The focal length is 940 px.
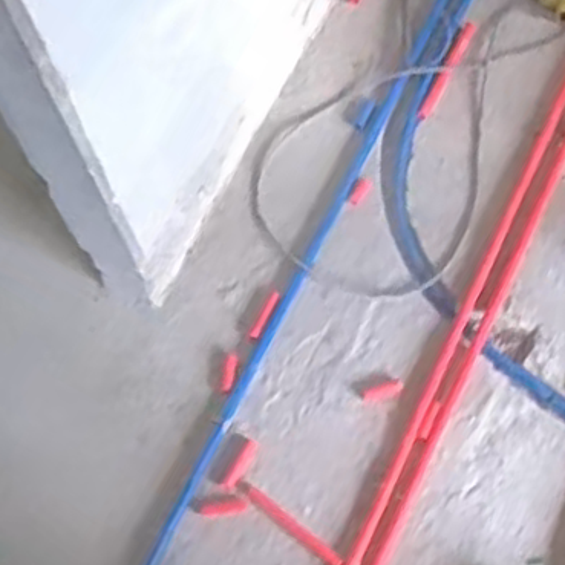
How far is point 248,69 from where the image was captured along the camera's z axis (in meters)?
1.740

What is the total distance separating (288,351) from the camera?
1.639 m

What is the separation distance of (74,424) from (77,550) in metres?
0.228

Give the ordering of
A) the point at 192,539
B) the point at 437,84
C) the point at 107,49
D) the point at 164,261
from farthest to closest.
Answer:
the point at 437,84, the point at 164,261, the point at 192,539, the point at 107,49

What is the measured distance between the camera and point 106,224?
146.3 centimetres

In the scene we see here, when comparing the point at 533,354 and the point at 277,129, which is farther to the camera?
the point at 277,129

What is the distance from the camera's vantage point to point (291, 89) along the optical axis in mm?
1933

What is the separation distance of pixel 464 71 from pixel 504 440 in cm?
73.4

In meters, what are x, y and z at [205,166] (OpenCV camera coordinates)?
(-0.134, -0.203, 1.731)

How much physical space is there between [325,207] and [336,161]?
9.2 cm

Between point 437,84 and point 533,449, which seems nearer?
point 533,449

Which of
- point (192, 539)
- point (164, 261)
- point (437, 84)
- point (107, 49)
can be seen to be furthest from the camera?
point (437, 84)

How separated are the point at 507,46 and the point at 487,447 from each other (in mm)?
803

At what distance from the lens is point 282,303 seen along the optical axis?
168.3 cm

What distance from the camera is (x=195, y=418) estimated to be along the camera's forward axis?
1597 millimetres

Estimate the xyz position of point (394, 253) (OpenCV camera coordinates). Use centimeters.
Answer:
(20.5, -5.2, 173.0)

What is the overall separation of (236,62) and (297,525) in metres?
0.796

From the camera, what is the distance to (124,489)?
1.567 m

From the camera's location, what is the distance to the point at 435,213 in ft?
5.727

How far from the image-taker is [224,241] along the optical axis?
1759mm

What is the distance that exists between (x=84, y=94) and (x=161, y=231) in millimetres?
393

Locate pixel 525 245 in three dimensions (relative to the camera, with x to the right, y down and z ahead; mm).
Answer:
(446, -67, 1714)

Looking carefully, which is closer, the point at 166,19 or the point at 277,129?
the point at 166,19
